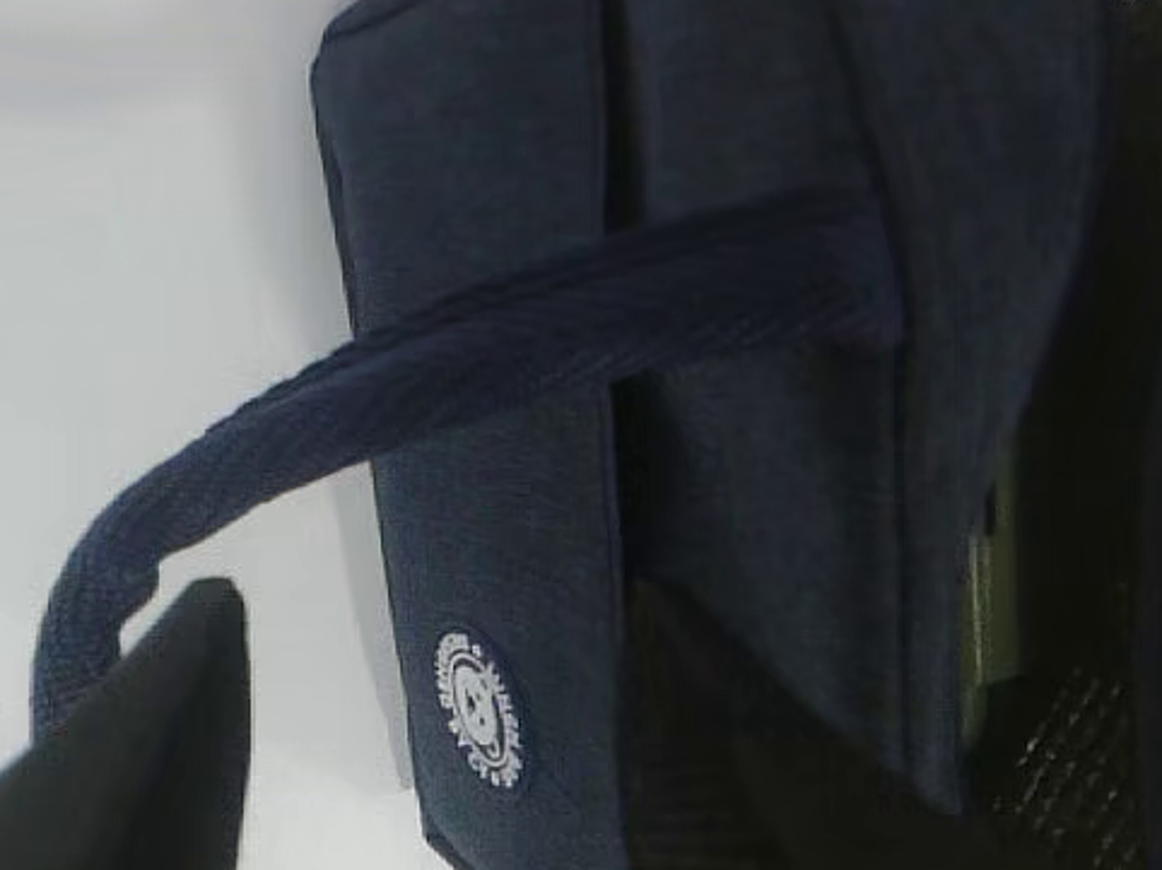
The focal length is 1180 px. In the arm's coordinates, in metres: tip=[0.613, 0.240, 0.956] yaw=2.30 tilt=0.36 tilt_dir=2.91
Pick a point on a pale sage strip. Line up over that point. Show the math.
Pale sage strip: pixel (992, 584)
Spot straight below the gripper: (206, 369)
Gap right in the picture ≈ 0.146 m
Gap up in the picture ≈ -0.032 m
Picture right, in the arm's axes = (cos(yaw), sin(yaw)) = (cos(2.30), sin(2.30)) = (-0.666, 0.746)
Picture up, in the arm's axes = (-sin(yaw), cos(yaw)) = (-0.746, -0.666)
Move = gap right × picture right + gap up × picture up = 0.146 × (-0.666, 0.746) + (-0.032) × (-0.746, -0.666) = (-0.073, 0.130) m
Goal = tip + move = (0.613, 0.240) + (-0.073, 0.130) = (0.540, 0.370) m
Length of the move = √((-0.073)² + 0.130²) = 0.149 m
Lined up before the move (within 0.02 m)? 0.149 ≥ 0.02, so no
